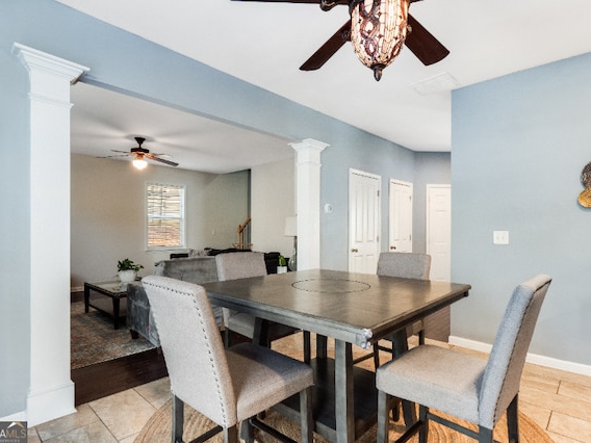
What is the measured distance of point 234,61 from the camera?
2855 mm

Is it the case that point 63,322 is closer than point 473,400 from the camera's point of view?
No

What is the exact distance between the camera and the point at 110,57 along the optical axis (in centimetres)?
238

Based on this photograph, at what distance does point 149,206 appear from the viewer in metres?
7.52

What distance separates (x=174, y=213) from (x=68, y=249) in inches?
235

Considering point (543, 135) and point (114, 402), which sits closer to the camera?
point (114, 402)

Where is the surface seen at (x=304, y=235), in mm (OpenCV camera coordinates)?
(104, 164, 3994)

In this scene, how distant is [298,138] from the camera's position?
151 inches

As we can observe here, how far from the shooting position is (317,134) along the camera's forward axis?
406 cm

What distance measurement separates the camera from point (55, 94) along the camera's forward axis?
2.09m

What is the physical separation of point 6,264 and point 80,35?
4.98 ft

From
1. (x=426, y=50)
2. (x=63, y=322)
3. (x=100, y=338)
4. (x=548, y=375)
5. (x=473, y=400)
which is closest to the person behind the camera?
(x=473, y=400)

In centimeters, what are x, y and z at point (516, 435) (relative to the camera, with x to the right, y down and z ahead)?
(98, 95, 151)

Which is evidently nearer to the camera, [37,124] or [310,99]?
[37,124]

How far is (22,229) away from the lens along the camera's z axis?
6.59 feet

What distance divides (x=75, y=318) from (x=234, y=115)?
3376mm

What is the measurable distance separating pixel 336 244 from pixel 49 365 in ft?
10.2

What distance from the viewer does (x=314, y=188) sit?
13.2 feet

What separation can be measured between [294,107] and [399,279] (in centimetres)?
230

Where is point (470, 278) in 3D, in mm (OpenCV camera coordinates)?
(1725, 557, 3342)

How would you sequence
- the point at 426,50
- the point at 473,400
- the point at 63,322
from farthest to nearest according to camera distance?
the point at 63,322
the point at 426,50
the point at 473,400

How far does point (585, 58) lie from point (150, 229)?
24.6ft

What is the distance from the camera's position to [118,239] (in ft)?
22.8
